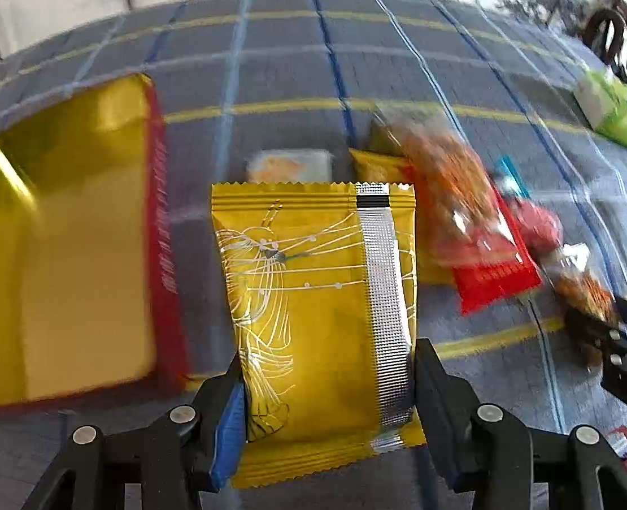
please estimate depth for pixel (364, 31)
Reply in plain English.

In this image, the depth of pixel (364, 31) is roughly 369 millimeters.

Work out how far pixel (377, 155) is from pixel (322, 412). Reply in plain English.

Pixel (377, 155) and pixel (322, 412) are 193 millimeters apart.

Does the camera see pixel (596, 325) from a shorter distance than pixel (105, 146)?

Yes

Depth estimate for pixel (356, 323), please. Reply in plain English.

From where the picture was taken, pixel (356, 323) is about 105 millimeters away.

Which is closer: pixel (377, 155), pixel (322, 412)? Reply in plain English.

Comparing pixel (377, 155) and pixel (322, 412), the smaller distance from the camera belongs to pixel (322, 412).

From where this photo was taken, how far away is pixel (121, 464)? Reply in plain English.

The estimated depth of pixel (121, 464) from the camera is 63 millimeters.

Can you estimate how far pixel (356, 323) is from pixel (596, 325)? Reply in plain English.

Measured point to point, pixel (596, 325) and pixel (356, 323) are 179 millimeters apart.

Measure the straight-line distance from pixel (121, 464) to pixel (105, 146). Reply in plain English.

The real-world distance between pixel (121, 464) and pixel (105, 146) is approximately 273 millimeters.

